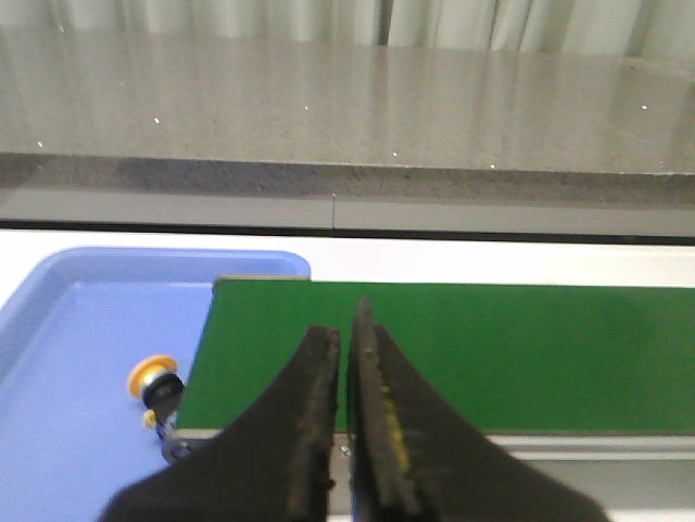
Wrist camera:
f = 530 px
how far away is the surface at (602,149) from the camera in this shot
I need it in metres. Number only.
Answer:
0.65
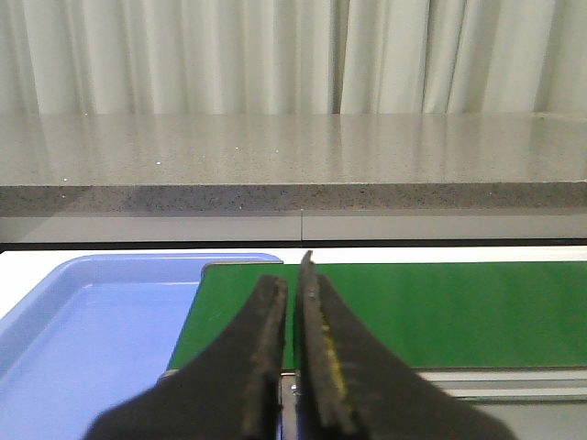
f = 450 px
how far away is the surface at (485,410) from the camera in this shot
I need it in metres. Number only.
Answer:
0.31
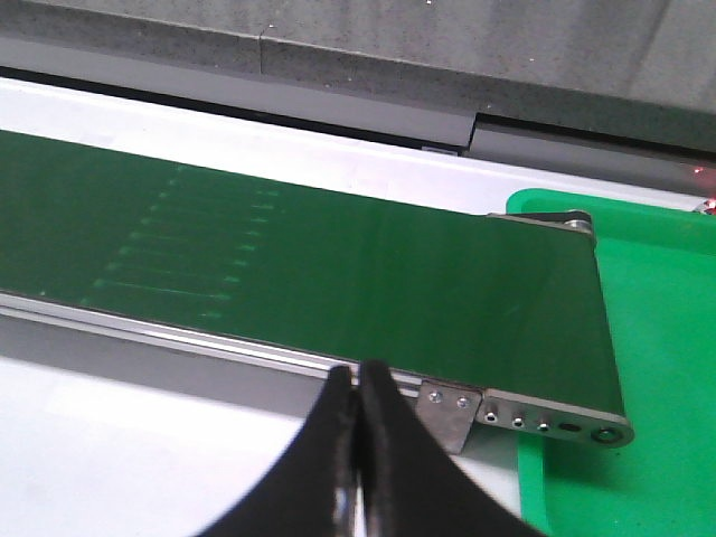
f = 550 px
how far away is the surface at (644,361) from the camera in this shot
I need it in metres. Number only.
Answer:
0.40
